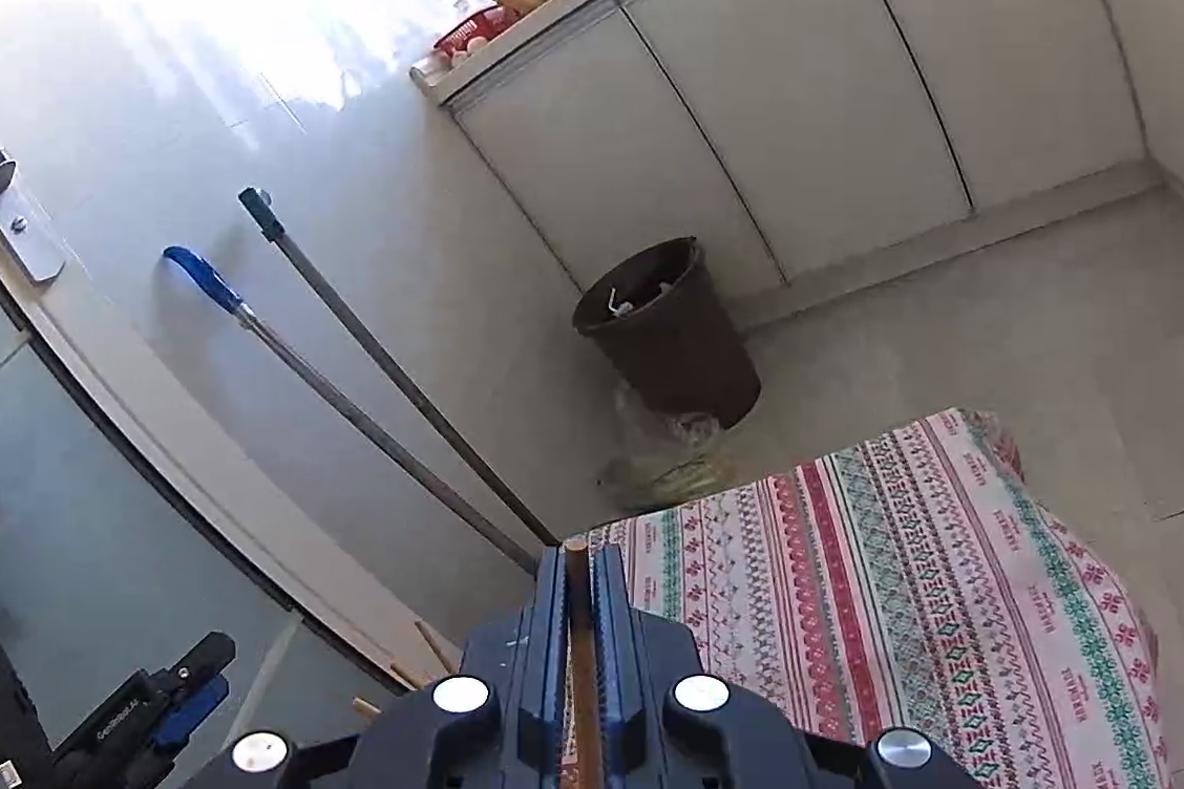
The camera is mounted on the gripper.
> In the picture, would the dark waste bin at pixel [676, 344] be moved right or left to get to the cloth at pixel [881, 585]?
Right.
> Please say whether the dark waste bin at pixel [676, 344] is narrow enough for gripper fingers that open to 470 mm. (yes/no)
Yes.
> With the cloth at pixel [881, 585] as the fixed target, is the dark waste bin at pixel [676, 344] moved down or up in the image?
Down.
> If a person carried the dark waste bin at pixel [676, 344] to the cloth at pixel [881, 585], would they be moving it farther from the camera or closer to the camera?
Closer.
